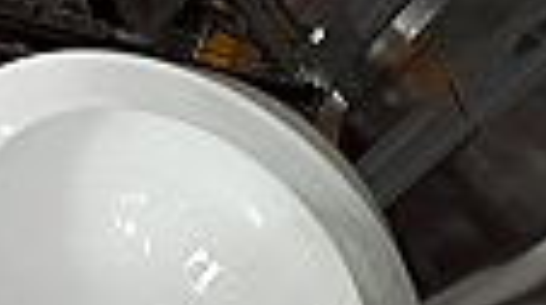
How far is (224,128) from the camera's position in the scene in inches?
5.17

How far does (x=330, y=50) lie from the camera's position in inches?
27.69

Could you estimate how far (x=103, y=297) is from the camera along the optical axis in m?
0.18

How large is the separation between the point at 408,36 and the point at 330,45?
14.5 centimetres

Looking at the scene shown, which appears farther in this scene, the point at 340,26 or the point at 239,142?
the point at 340,26

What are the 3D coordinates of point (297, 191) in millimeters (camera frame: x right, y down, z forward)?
(7, 12, 130)

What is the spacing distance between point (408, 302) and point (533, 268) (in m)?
0.08

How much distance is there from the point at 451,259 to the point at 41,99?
18.1 centimetres

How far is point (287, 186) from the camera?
0.433 feet

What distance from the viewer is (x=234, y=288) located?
0.570 ft

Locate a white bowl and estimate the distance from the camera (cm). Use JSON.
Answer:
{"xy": [152, 234], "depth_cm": 18.0}

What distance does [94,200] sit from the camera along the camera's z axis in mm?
174

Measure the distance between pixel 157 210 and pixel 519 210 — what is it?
0.508 feet

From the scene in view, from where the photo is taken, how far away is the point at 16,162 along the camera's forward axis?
160mm

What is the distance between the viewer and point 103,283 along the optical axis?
18.4cm

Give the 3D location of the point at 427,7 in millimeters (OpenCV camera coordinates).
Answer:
(210, -197, 573)

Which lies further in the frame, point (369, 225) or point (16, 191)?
point (16, 191)

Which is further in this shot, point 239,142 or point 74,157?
point 74,157
